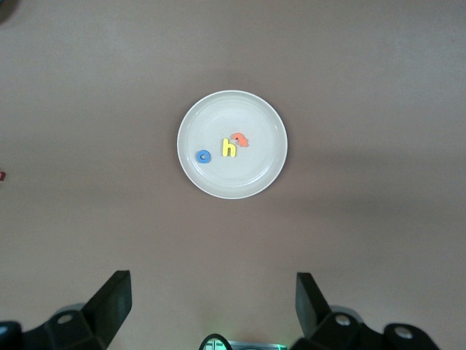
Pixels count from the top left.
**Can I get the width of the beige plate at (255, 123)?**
around 19.8cm

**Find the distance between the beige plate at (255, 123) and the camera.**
around 51.2cm

